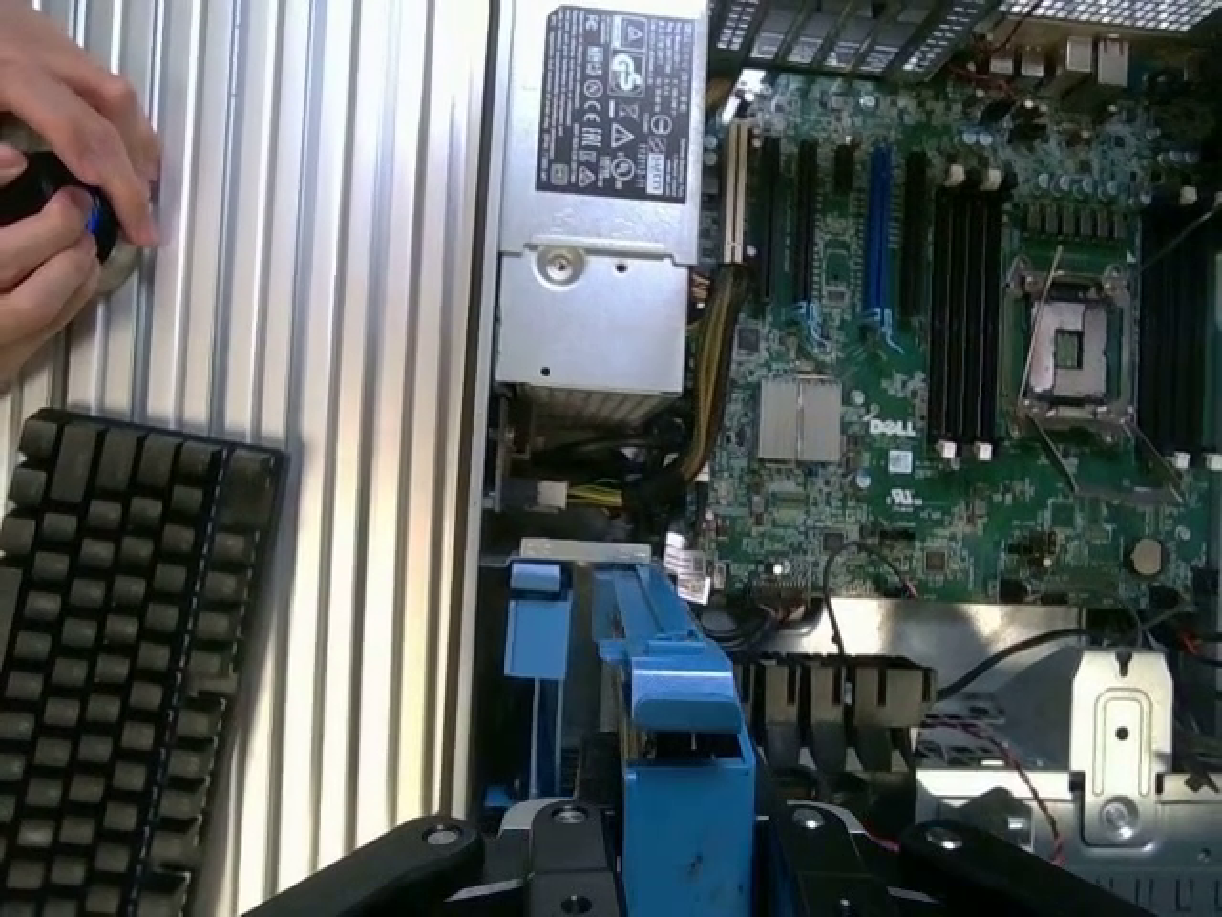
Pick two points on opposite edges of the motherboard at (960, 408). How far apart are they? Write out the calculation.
Real span ≈ 28.8 cm
Opposite edges: (957, 601), (967, 74)
Apparent span = √((967 − 957)² + (601 − 74)²) = 527 px
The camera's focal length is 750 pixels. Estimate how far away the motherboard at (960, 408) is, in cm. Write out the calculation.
Depth = focal length × real span / apparent span = 750 × 28.8 / 527 = 41.0 cm
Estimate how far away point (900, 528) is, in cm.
40.0
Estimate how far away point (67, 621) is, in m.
0.351
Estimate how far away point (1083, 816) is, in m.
0.323
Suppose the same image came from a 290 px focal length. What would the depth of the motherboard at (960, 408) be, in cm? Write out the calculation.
Depth = focal length × real span / apparent span = 290 × 28.8 / 527 = 15.8 cm
